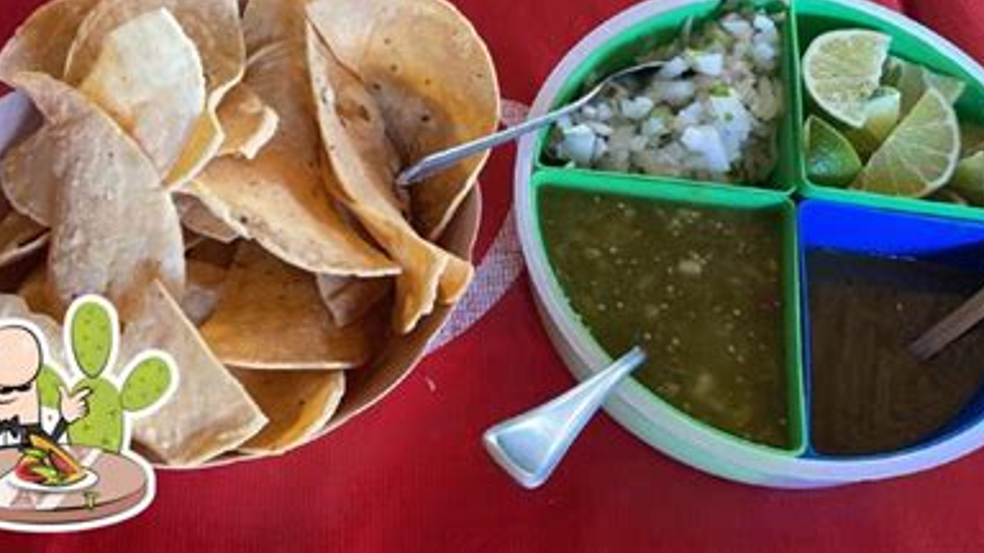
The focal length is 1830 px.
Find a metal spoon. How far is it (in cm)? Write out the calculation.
Pixel: (511, 131)
Endpoints: (395, 183), (664, 62)
Size in the image = sqrt((664 - 395)^2 + (183 - 62)^2) = 295 px
Physical size: about 10.4 cm
Depth = focal length * physical size / size in the image = 1830 * 10.4 / 295 = 64.5 cm
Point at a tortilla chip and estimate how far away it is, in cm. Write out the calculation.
Pixel: (372, 183)
Endpoints: (313, 37), (426, 313)
Size in the image = sqrt((426 - 313)^2 + (313 - 37)^2) = 298 px
Physical size: about 10.4 cm
Depth = focal length * physical size / size in the image = 1830 * 10.4 / 298 = 63.9 cm
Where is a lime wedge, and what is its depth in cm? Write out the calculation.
Pixel: (916, 152)
Endpoints: (880, 193), (951, 108)
Size in the image = sqrt((951 - 880)^2 + (193 - 108)^2) = 111 px
Physical size: about 4.5 cm
Depth = focal length * physical size / size in the image = 1830 * 4.5 / 111 = 74.2 cm
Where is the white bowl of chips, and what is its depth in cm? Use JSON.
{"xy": [231, 193], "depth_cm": 61.2}
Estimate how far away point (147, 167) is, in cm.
60.0
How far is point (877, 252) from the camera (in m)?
0.743
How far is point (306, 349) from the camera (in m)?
0.605
